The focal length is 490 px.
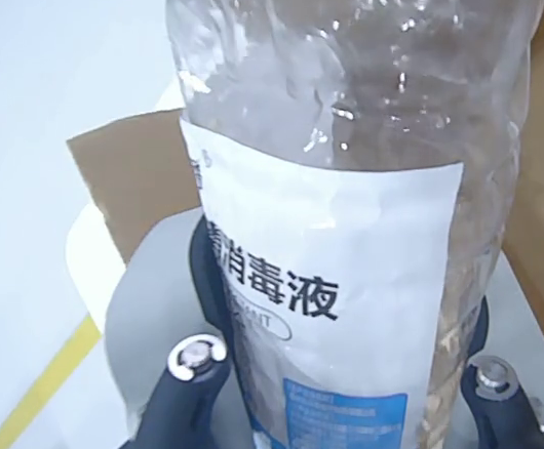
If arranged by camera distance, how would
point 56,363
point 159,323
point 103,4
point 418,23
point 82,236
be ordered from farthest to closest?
point 56,363
point 103,4
point 82,236
point 159,323
point 418,23

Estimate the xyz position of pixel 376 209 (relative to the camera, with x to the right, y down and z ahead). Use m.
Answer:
(0.015, -0.002, 0.068)

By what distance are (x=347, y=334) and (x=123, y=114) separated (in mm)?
1576

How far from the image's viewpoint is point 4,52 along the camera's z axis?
1915 millimetres

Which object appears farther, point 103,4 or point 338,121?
point 103,4

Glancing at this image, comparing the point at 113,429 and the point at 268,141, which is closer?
the point at 268,141

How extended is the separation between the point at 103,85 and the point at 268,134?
5.449ft

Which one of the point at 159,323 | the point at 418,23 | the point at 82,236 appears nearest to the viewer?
the point at 418,23

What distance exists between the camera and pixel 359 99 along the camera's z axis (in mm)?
65

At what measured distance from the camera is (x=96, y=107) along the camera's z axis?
162.5 cm

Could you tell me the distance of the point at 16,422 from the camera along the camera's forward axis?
2.087 m

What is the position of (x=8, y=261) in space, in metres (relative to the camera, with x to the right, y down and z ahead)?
(-1.002, 0.146, 2.016)

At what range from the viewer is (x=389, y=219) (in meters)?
0.069

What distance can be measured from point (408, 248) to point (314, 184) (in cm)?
1.7

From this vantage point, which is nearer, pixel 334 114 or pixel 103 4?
pixel 334 114

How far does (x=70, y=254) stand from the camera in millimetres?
682

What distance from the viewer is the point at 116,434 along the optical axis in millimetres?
1691

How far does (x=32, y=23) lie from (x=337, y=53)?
202.2 centimetres

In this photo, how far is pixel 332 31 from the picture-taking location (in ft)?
0.214

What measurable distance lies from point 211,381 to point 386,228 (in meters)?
0.040

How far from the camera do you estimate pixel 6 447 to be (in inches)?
85.06

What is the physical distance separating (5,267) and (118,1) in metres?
1.123

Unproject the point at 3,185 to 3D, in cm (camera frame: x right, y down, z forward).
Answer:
(-99.9, -14.5, 199.4)
